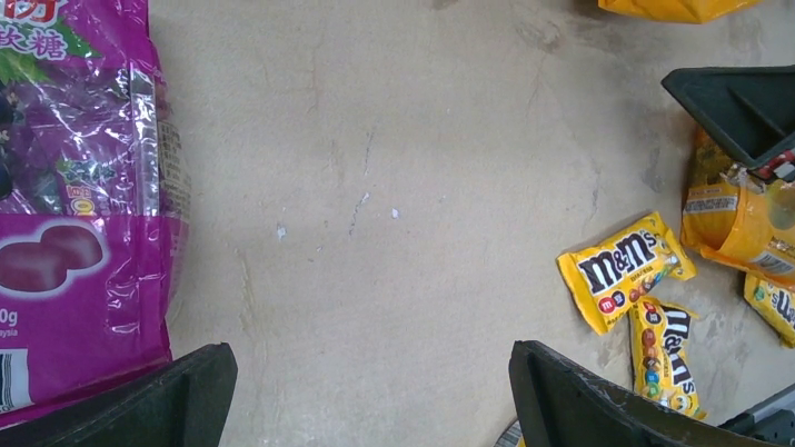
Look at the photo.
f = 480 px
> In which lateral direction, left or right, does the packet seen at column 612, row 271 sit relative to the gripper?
right
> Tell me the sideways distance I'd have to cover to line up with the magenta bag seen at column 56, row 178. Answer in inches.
left 4.1 in
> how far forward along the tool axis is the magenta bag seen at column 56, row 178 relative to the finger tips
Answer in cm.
about 4.5 cm
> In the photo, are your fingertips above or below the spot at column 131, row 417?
above
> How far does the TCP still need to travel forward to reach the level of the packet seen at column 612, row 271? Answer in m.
about 0.159 m
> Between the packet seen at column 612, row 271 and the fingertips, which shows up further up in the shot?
the packet seen at column 612, row 271
